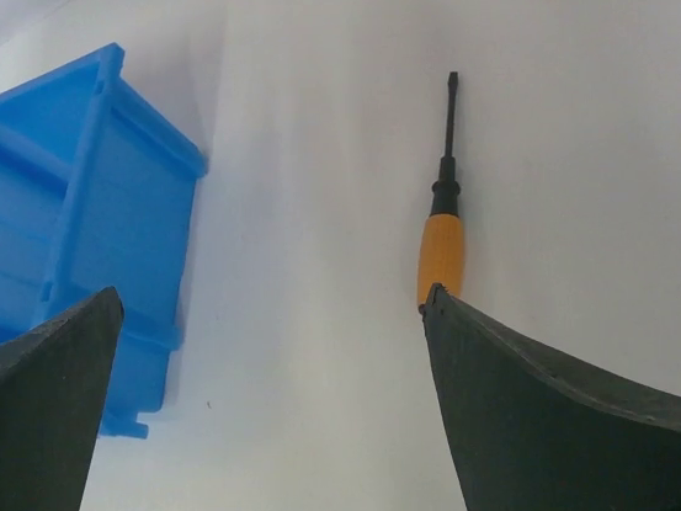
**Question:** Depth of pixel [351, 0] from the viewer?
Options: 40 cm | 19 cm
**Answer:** 40 cm

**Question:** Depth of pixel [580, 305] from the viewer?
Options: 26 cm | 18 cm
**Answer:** 26 cm

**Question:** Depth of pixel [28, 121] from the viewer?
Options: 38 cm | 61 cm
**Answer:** 38 cm

